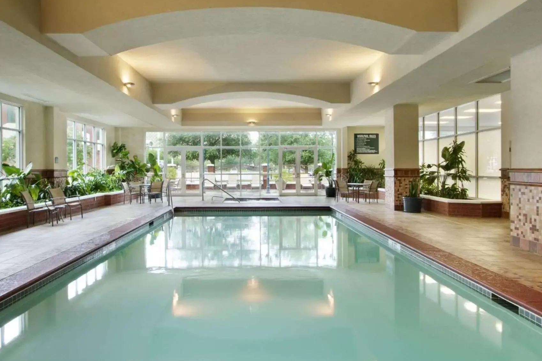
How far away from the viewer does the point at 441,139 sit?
13074 mm

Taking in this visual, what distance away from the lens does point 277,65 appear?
8.54 m

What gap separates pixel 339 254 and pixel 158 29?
4018 mm

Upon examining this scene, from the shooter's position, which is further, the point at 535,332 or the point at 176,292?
the point at 176,292

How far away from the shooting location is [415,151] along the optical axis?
429 inches

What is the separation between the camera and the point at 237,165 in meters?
16.6

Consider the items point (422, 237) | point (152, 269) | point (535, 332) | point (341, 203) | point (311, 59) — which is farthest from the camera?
point (341, 203)

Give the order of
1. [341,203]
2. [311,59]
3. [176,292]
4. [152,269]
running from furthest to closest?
[341,203] → [311,59] → [152,269] → [176,292]

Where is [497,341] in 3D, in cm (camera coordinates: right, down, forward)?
(168, 120, 326)

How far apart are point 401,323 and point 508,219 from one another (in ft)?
21.9

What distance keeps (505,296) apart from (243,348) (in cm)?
232

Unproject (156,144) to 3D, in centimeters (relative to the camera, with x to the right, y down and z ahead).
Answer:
(-453, -141, 1653)

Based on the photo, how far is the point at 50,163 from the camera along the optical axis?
11.3 metres

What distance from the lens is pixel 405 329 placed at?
353cm

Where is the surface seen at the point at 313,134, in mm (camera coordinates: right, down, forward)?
(1629, -1811, 16535)

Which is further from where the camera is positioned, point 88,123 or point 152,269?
point 88,123

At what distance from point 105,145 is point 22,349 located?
13.7 meters

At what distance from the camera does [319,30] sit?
5.41m

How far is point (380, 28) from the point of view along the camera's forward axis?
5.08m

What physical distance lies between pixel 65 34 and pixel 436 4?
4.28 m

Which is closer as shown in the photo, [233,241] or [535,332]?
[535,332]

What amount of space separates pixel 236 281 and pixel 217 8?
308cm

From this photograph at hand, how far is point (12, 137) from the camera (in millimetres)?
10238
